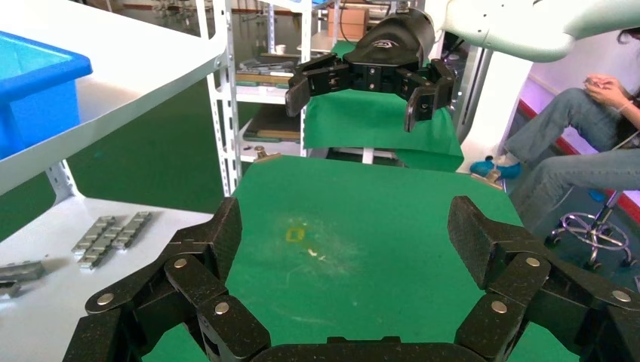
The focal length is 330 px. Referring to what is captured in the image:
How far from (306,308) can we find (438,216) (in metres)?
0.407

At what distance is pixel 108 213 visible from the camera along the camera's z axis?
0.869 metres

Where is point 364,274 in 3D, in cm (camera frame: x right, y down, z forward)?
(8.2, 16.6, 61.1)

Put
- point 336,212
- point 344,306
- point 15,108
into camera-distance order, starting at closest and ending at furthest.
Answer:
point 15,108 < point 344,306 < point 336,212

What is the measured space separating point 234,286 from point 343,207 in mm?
315

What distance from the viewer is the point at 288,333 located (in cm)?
50.0

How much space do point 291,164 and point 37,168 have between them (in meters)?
0.653

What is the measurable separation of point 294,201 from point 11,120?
0.551 m

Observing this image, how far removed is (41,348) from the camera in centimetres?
54.7

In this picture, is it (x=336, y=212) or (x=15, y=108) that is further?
(x=336, y=212)

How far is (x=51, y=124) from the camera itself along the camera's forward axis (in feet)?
1.044

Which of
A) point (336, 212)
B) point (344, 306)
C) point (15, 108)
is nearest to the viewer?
point (15, 108)

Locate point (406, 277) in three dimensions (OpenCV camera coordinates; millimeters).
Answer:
(160, 173, 612)

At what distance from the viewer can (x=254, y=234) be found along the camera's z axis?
67.9 centimetres

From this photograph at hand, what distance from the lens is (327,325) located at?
0.516m

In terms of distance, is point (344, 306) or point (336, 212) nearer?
point (344, 306)

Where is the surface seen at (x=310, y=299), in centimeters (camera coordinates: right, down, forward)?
(-1.7, 19.4, 55.5)

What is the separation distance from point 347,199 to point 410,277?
258 mm

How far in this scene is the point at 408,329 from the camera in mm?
521

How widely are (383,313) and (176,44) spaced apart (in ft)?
2.015

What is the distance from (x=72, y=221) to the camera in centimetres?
82.1

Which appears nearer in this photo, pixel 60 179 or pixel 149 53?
pixel 149 53

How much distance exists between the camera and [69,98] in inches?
12.92
